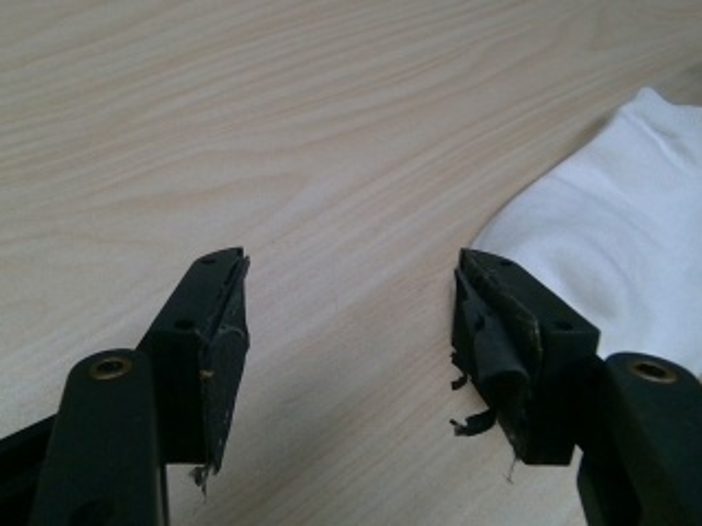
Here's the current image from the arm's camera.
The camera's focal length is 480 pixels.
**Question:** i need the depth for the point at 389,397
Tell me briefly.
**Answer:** Depth: 137 mm.

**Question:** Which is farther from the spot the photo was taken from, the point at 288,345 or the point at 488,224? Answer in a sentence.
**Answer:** The point at 488,224 is the more distant one.

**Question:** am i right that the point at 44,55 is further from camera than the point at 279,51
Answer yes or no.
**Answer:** no

